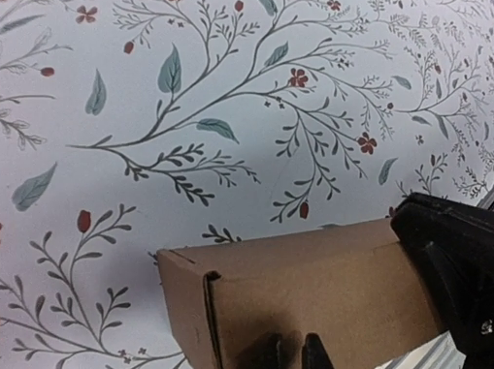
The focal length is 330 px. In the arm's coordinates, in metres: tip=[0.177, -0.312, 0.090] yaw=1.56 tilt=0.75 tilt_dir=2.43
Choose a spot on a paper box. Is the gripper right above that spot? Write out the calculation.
Paper box: pixel (315, 284)
Spot straight below the gripper: (287, 345)
Error right in the image ≈ 0.011 m
Error up in the image ≈ 0.019 m
Image right, in the arm's axes = (cos(yaw), sin(yaw)) = (cos(1.56), sin(1.56)) = (0.011, 1.000)
Image up, in the arm's axes = (-sin(yaw), cos(yaw)) = (-1.000, 0.011)
Move = error right × image right + error up × image up = 0.011 × (0.011, 1.000) + 0.019 × (-1.000, 0.011) = (-0.019, 0.011) m
Target = tip + move = (0.177, -0.312) + (-0.019, 0.011) = (0.158, -0.301) m
Length of the move = √((-0.019)² + 0.011²) = 0.022 m
Lined up (within 0.02 m)? 0.022 ≥ 0.02, so no
